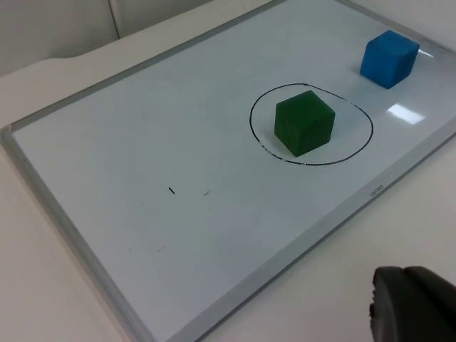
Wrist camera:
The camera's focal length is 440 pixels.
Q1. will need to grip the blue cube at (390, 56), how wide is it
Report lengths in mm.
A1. approx. 71 millimeters

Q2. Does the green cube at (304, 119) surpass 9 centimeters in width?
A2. no

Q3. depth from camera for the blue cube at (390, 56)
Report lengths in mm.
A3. approx. 574 millimeters

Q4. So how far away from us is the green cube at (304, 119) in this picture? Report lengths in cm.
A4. approx. 49.7 centimeters

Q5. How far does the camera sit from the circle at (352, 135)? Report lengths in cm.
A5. approx. 55.0 centimeters

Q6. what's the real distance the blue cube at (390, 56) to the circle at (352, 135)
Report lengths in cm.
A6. approx. 12.0 centimeters

